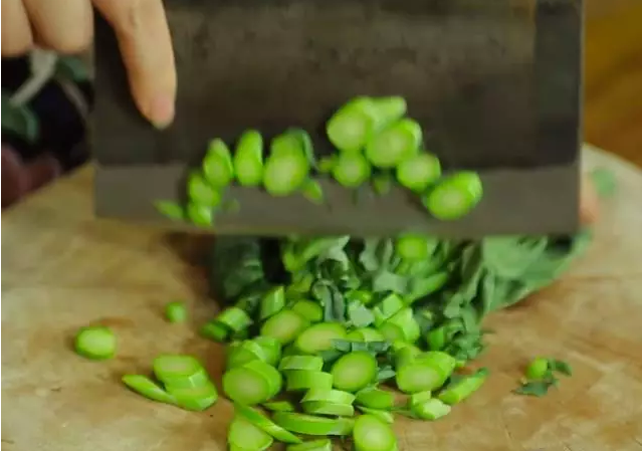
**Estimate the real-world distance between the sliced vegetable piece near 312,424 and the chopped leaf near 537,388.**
Around 10.0 cm.

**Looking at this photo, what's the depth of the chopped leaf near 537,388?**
The depth is 61.4 cm.

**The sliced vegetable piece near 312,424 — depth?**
The camera is 58.2 cm from the sliced vegetable piece near 312,424.

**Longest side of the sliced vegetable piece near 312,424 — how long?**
Estimated 3.2 cm.

